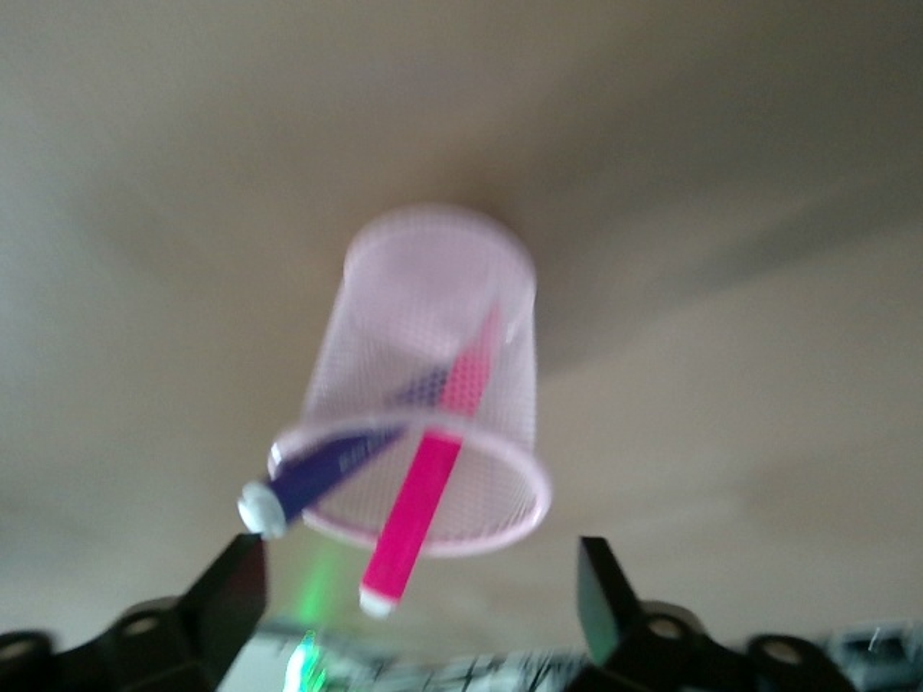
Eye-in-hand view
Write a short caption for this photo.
Two pens in a pink mesh cup
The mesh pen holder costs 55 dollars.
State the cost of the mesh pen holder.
55 dollars
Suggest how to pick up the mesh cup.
Grip its sides gently and keep it upright
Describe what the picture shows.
A pale pink mesh cup holding a magenta-pink pen and a dark purple pen stands on a plain light surface, with black gripper fingers at the bottom corners and a green glow between them.
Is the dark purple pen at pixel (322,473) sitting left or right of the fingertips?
Left, as far as I can tell.
